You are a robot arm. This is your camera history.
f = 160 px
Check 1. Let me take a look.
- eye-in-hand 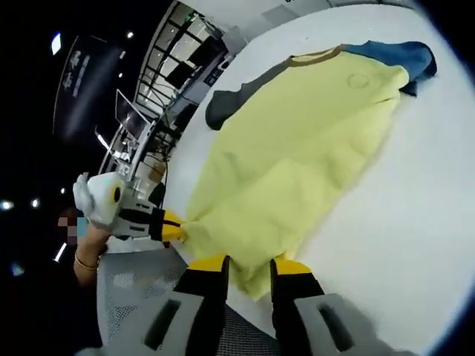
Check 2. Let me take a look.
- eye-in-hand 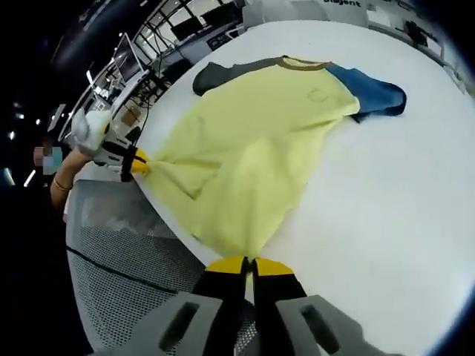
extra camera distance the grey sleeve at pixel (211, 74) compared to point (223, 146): 121 mm.
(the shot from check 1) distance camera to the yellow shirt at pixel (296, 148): 158 mm.
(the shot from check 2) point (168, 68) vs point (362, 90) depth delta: 1630 mm.
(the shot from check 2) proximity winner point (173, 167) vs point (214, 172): Point (214, 172).
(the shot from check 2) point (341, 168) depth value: 154 mm.
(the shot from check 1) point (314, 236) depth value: 111 mm.
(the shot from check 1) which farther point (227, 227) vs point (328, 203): Point (227, 227).
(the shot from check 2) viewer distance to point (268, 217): 154 mm.
